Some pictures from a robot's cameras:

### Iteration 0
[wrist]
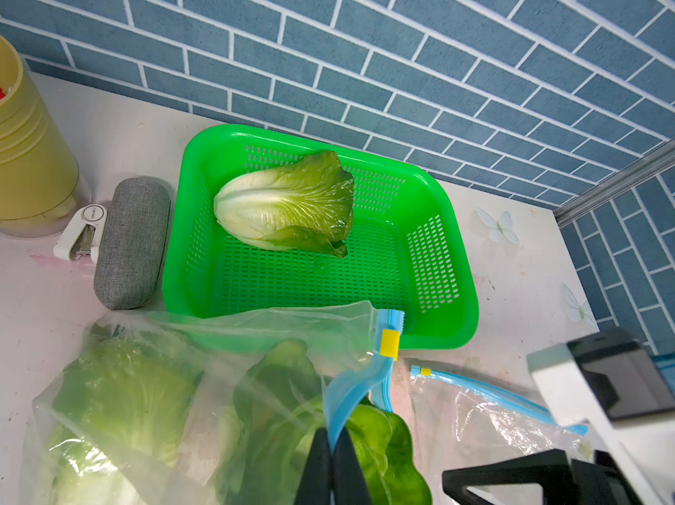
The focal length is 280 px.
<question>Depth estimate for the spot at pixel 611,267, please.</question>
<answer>0.645 m.</answer>
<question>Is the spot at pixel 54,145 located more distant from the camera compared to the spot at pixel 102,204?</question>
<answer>No.</answer>
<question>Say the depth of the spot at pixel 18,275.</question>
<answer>0.296 m.</answer>
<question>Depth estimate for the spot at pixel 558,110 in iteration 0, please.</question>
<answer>0.506 m.</answer>

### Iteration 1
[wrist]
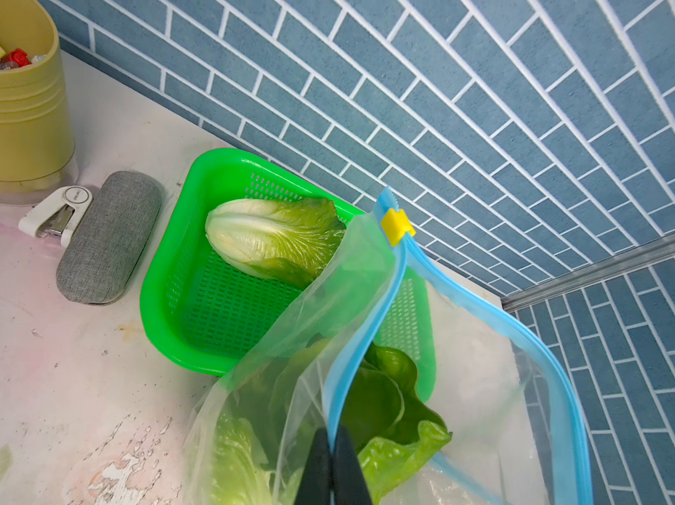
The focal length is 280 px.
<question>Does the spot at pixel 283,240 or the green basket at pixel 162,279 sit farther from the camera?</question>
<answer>The spot at pixel 283,240.</answer>
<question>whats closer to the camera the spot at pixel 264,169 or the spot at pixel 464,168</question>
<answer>The spot at pixel 264,169.</answer>
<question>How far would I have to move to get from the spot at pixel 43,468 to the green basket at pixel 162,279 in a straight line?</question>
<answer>0.177 m.</answer>

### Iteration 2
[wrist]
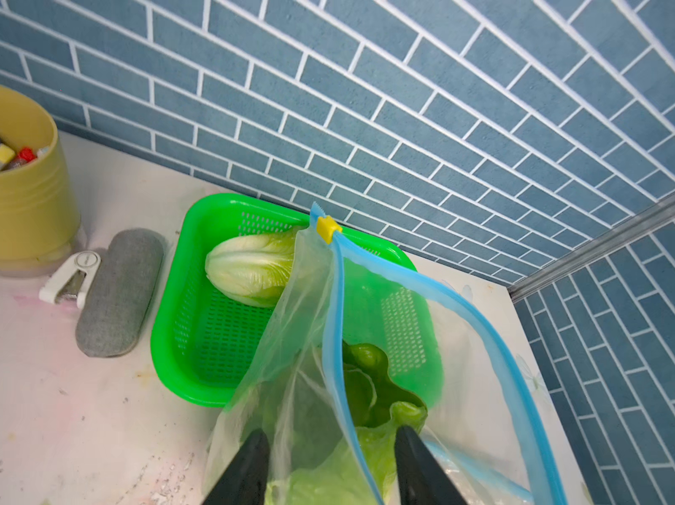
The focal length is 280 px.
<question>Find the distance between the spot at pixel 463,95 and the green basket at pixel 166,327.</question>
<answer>0.482 m.</answer>

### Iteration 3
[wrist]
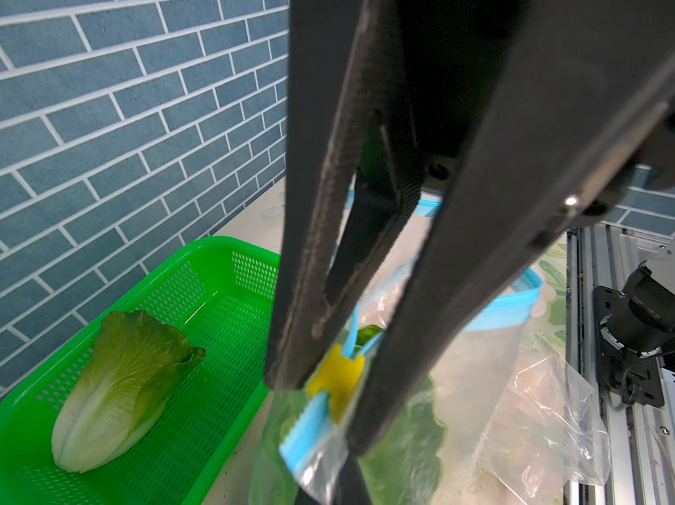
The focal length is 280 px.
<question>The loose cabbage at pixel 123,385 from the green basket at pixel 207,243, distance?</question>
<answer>0.227 m.</answer>
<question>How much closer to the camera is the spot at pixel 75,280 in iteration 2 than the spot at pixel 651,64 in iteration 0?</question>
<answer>0.120 m.</answer>
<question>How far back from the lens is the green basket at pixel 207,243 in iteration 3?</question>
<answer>0.476 m.</answer>
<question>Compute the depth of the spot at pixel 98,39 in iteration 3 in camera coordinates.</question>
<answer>0.386 m.</answer>
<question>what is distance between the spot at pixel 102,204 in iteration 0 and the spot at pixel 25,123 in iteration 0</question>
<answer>0.136 m.</answer>
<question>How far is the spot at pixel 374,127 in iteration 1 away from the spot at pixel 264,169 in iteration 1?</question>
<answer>0.199 m.</answer>
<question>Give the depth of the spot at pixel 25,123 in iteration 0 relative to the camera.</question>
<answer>0.238 m.</answer>
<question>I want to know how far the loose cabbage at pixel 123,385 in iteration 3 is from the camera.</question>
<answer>0.315 m.</answer>
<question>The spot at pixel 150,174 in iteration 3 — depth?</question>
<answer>0.496 m.</answer>
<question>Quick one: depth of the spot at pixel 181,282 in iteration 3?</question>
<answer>0.454 m.</answer>
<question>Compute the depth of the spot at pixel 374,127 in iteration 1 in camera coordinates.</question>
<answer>0.471 m.</answer>
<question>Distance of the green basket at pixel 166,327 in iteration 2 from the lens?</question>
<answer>0.276 m.</answer>
